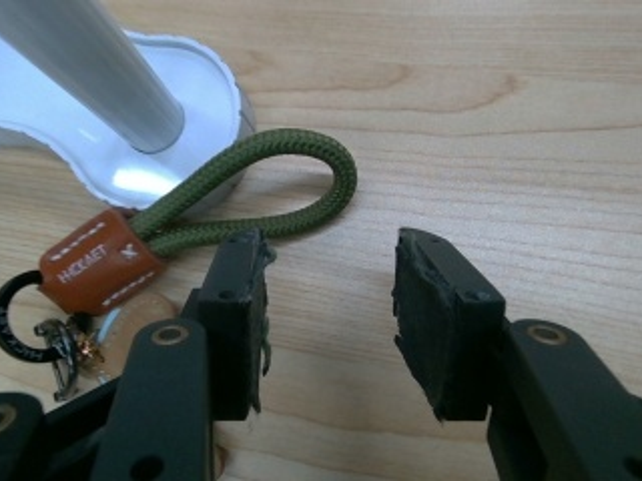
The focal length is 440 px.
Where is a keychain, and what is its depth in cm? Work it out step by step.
Position in the image: (107, 261)
Opposite edges: (19, 358), (324, 136)
Size in the image = sqrt((324 - 19)^2 + (358 - 136)^2) = 377 px
True size ≈ 10.4 cm
Distance = focal length * true size / size in the image = 440 * 10.4 / 377 = 12.1 cm
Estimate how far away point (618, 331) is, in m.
0.120
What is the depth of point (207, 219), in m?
0.142
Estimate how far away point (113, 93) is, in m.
0.106
